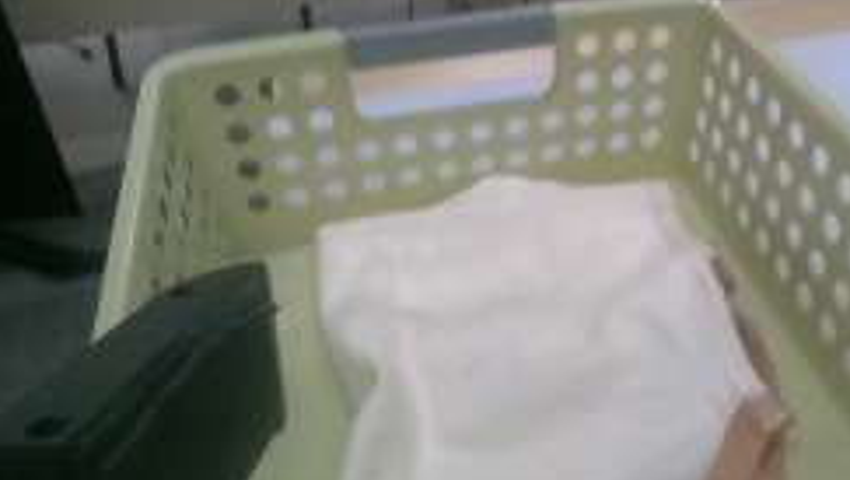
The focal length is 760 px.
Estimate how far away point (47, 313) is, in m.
1.11
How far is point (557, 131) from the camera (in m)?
0.31
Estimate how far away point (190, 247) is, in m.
0.24
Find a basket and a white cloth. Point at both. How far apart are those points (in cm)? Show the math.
Basket: at (271, 155), depth ≈ 28.3 cm
White cloth: at (529, 317), depth ≈ 26.3 cm
Difference in the image plane ≈ 11.3 cm
Depth difference = 28.3 − 26.3 = 2.0 cm
Distance = √(difference in the image plane² + depth difference²) = √(11.3² + 2.0²) = 11.5 cm
